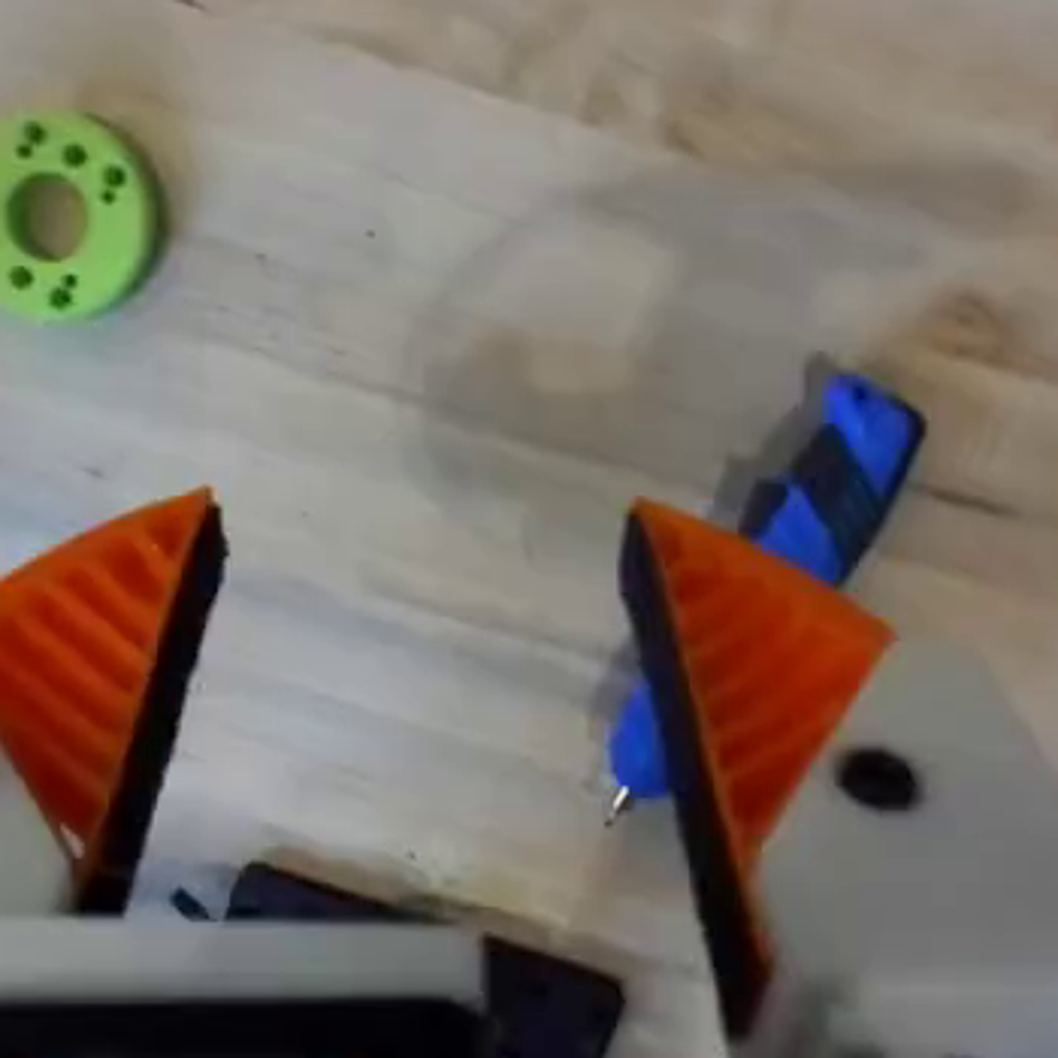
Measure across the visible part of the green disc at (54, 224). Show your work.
Real span ≈ 8.7 cm
Edge pixels: (54, 113), (54, 321)
Span in the image = 321 - 113 = 208 px
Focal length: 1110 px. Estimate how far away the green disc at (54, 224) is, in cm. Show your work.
Depth = focal length × real span / span in the image = 1110 × 8.7 / 208 = 46.4 cm
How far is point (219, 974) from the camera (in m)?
0.10
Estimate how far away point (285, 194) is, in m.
0.48
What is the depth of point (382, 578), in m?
0.51
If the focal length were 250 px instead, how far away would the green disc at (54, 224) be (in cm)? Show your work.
Depth = focal length × real span / span in the image = 250 × 8.7 / 208 = 10.5 cm
